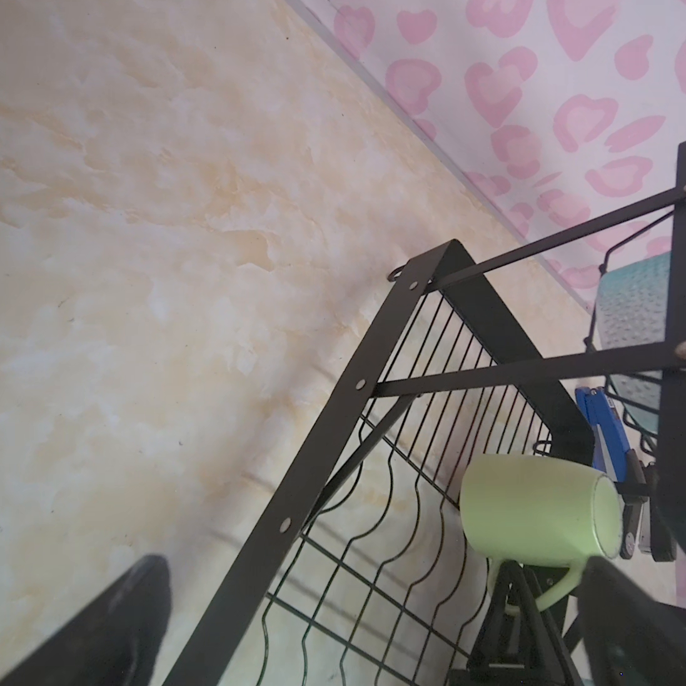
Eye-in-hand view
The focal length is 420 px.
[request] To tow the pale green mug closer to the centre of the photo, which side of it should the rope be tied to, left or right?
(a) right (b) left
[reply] (b)
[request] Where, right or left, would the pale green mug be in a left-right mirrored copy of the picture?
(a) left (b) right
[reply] (a)
